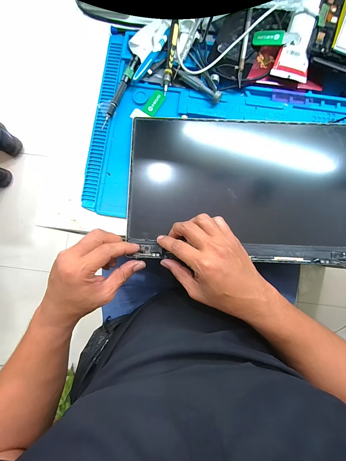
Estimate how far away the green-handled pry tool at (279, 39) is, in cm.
32.7
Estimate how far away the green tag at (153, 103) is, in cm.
34.3
